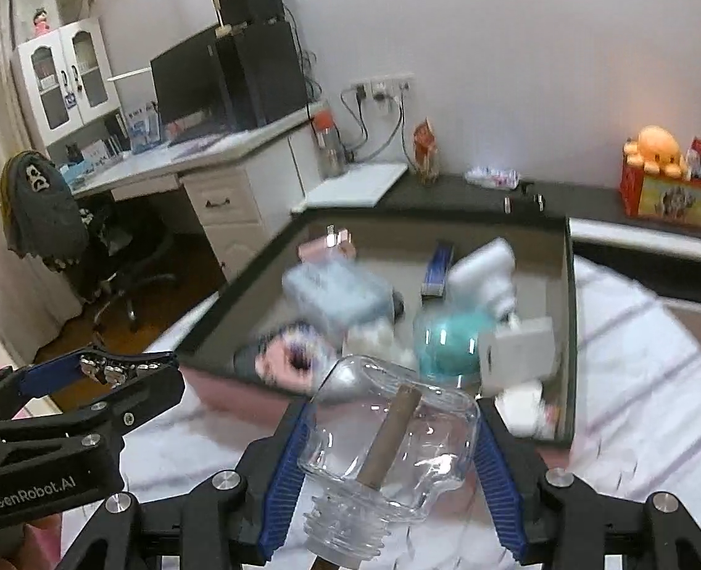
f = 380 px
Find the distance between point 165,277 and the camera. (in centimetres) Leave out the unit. 195.0
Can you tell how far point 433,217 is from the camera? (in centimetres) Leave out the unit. 37.0
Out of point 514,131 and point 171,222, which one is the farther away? point 171,222
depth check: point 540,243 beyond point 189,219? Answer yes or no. No
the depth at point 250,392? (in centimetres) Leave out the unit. 23.6
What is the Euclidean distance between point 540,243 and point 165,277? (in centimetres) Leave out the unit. 202.5
